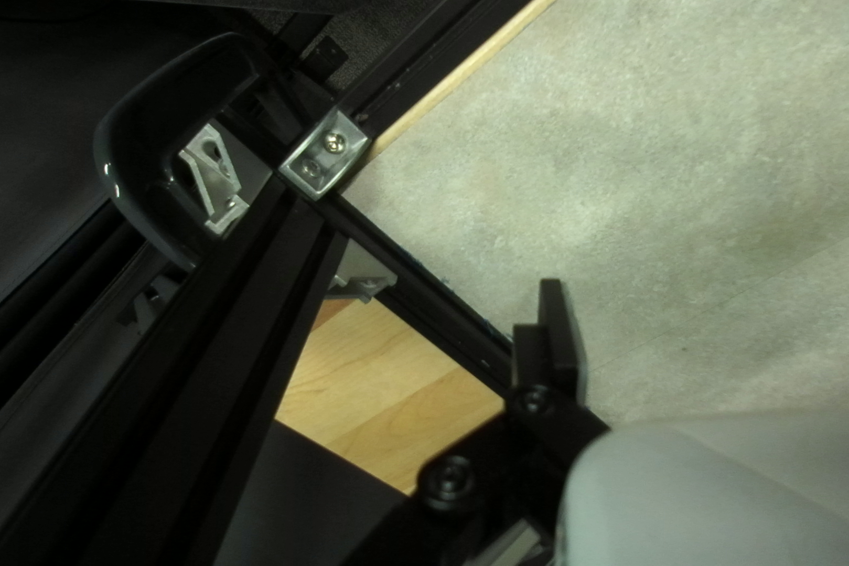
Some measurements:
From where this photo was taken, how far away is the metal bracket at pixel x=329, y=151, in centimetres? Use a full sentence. The range from the camera to the metal bracket at pixel x=329, y=151 is 23.1 centimetres.
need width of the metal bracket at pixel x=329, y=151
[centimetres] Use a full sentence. Width-wise, the metal bracket at pixel x=329, y=151 comes in at 2.0 centimetres.
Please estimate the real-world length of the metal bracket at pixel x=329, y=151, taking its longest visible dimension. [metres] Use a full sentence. The maximum extent of the metal bracket at pixel x=329, y=151 is roughly 0.034 metres.
